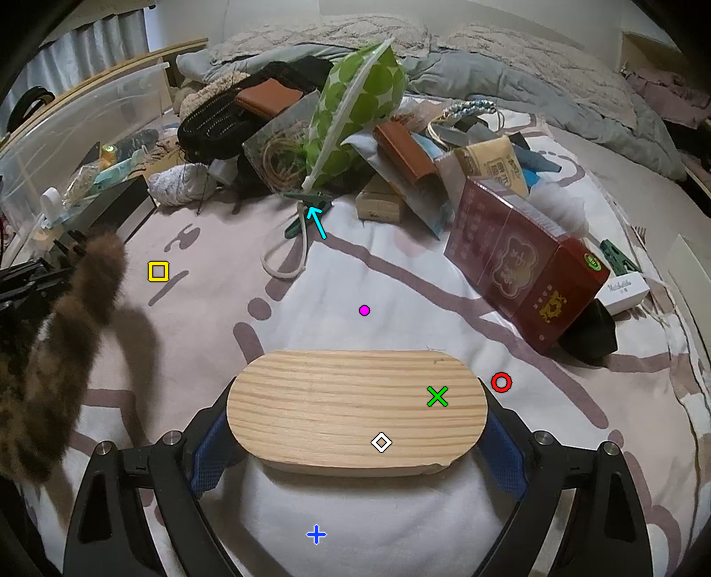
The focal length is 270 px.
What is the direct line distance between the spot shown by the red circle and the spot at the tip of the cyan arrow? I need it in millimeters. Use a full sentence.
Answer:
The estimated distance from the spot at the tip of the cyan arrow to the spot shown by the red circle is 159mm.
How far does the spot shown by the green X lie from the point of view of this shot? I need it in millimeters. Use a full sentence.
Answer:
In this image, the depth of the spot shown by the green X is roughly 83mm.
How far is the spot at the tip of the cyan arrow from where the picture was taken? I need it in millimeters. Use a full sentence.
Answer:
The spot at the tip of the cyan arrow has a depth from the camera of 182mm.
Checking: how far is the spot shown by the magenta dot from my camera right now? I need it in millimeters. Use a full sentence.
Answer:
The distance between the lens and the spot shown by the magenta dot is 138mm.
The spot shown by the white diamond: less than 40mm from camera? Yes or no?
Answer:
No.
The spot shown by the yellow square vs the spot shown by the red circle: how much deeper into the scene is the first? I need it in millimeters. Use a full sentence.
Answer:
In this image, the spot shown by the yellow square is behind the spot shown by the red circle by roughly 51mm.
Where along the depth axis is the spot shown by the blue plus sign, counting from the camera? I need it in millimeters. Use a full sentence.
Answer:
The spot shown by the blue plus sign lies at roughly 71mm from the camera.
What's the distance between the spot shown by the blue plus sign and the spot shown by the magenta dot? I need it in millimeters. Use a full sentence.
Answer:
The direct distance between the spot shown by the blue plus sign and the spot shown by the magenta dot works out to 104mm.
